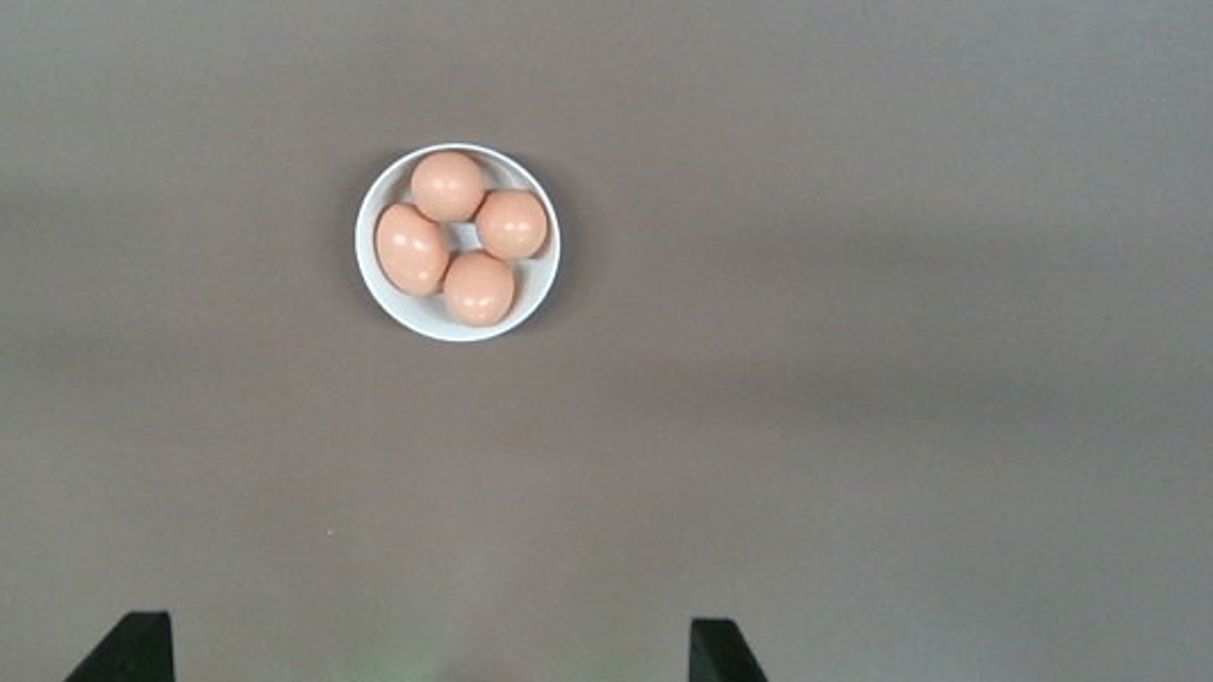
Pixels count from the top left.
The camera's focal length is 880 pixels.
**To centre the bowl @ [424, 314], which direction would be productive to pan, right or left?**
left

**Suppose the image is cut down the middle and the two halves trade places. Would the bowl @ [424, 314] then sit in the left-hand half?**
no

